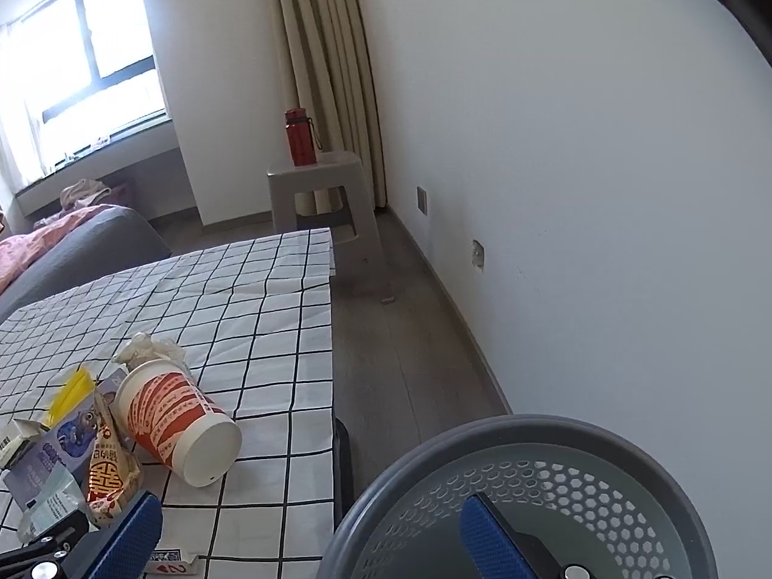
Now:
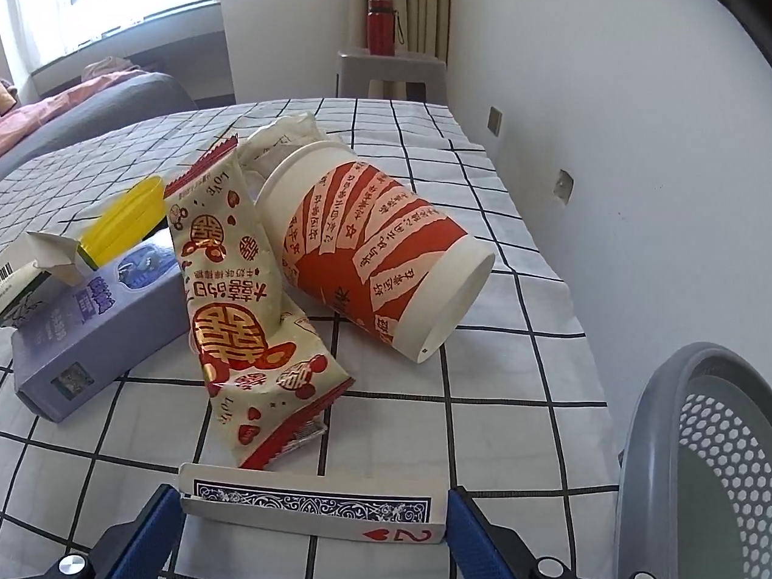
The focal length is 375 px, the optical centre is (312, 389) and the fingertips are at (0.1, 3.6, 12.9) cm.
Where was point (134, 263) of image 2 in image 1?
[67, 436]
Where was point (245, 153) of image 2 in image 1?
[120, 363]
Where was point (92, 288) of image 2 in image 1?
[49, 453]
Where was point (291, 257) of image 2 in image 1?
[132, 435]
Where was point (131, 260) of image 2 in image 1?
[65, 433]
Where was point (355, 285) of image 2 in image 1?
[155, 449]
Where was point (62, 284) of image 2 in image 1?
[35, 443]
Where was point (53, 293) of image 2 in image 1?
[32, 452]
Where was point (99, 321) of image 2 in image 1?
[54, 474]
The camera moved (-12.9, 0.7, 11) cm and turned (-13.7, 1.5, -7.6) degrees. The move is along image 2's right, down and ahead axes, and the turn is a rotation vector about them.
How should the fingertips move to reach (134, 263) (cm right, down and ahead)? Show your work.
Same point in image 1: (67, 436)
Lens distortion: too large to triangulate
Depth by eye: about 15.3 cm
Right of the camera: about -8.3 cm
Down from the camera: about -5.8 cm
From the fingertips = (right, down, depth) - fingertips = (-8.3, -5.8, 15.3) - (0.1, 3.6, 12.9) = (-8.4, -9.4, 2.4) cm
Would closing now pinch that exact spot? no
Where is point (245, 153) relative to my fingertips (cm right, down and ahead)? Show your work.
Same point in image 1: (120, 363)
Lens distortion: too large to triangulate
Depth by eye: about 16.1 cm
Right of the camera: about -3.4 cm
Down from the camera: about -12.0 cm
From the fingertips = (right, down, depth) - fingertips = (-3.4, -12.0, 16.1) - (0.1, 3.6, 12.9) = (-3.5, -15.6, 3.2) cm
Would closing now pinch that exact spot? no
